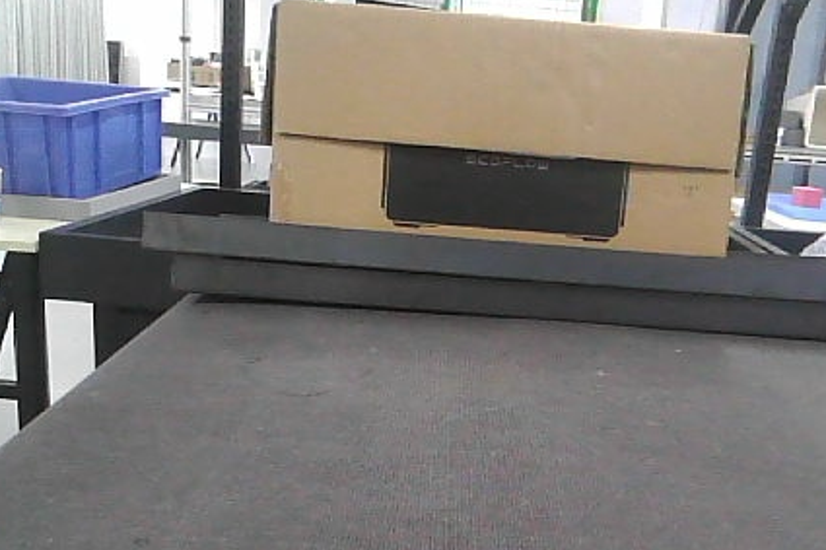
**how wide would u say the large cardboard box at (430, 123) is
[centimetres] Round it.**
around 21 centimetres

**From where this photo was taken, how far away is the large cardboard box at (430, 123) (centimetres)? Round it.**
around 91 centimetres

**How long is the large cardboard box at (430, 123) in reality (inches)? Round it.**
around 18 inches

